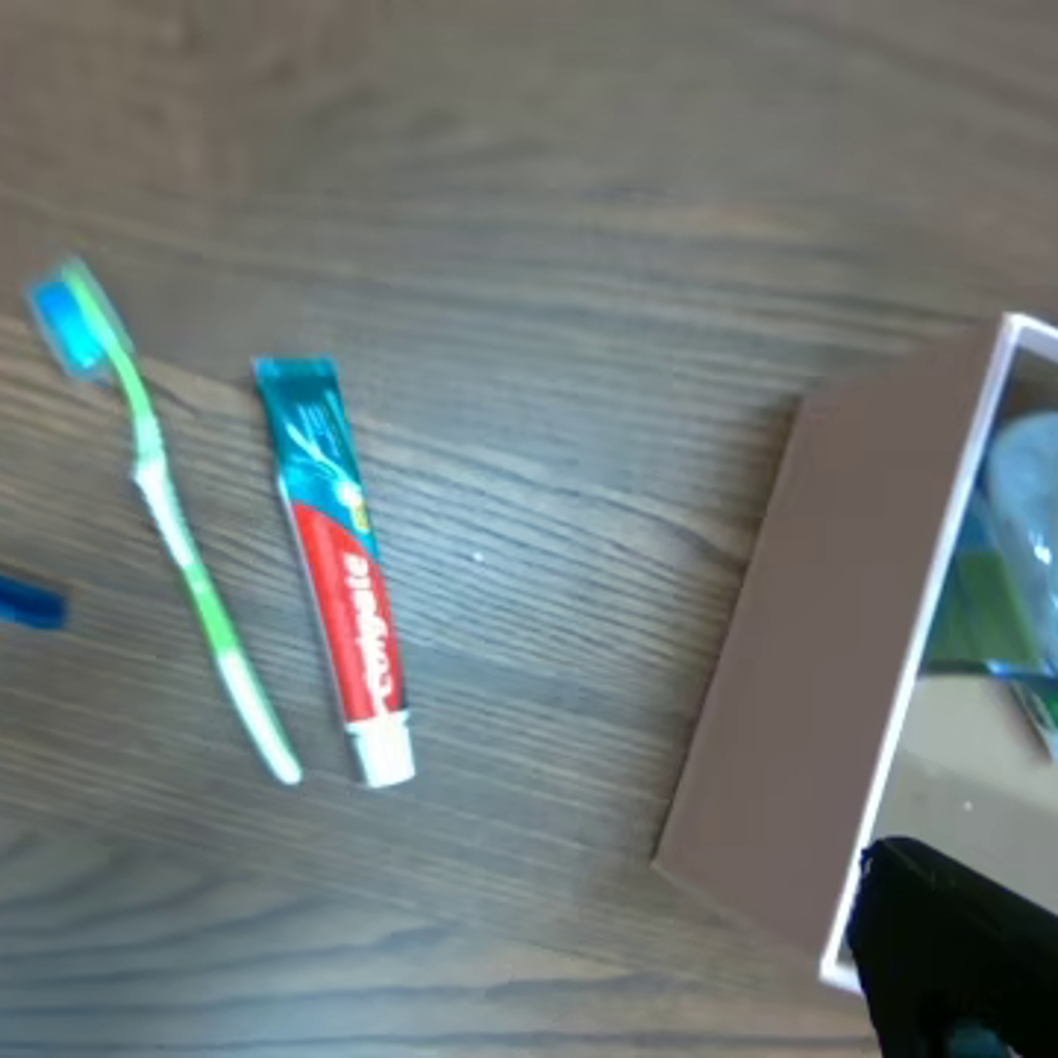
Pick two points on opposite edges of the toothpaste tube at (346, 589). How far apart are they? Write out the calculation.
Actual size: about 14.4 cm
Edges: (290, 359), (393, 781)
Size in pixels = sqrt((393 - 290)^2 + (781 - 359)^2) = 434 px
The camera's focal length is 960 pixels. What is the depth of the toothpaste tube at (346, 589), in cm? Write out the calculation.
Distance = focal length * actual size / size in pixels = 960 * 14.4 / 434 = 31.9 cm
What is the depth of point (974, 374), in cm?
26.3
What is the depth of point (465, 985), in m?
0.324
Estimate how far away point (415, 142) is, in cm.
34.6
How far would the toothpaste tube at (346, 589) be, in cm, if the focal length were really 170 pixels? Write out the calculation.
Distance = focal length * actual size / size in pixels = 170 * 14.4 / 434 = 5.6 cm
